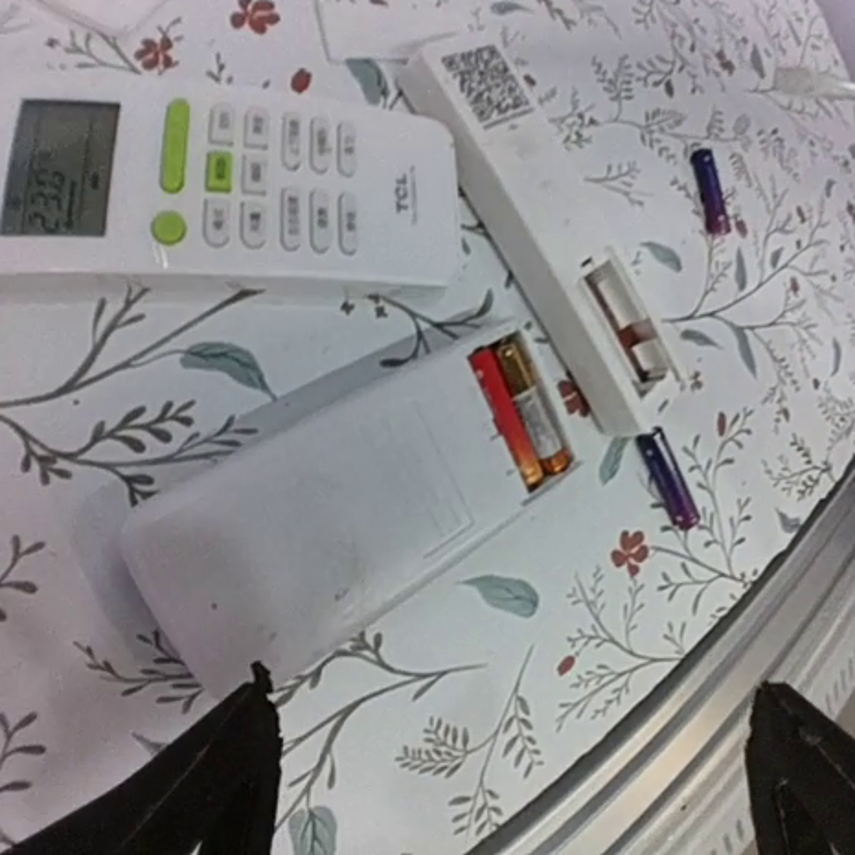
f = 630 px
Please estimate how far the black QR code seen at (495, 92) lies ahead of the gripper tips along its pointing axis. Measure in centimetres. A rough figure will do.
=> 15 cm
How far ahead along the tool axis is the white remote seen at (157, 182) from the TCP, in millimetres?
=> 76 mm
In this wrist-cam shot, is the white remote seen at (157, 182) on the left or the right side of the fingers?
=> Left
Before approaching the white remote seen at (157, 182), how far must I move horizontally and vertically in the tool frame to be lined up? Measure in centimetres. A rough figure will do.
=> Left: 9 cm and up: 8 cm
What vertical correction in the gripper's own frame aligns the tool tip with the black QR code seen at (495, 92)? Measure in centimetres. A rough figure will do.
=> Up: 10 cm
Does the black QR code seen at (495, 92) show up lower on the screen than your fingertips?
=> No
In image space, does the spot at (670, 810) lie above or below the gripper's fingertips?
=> Below
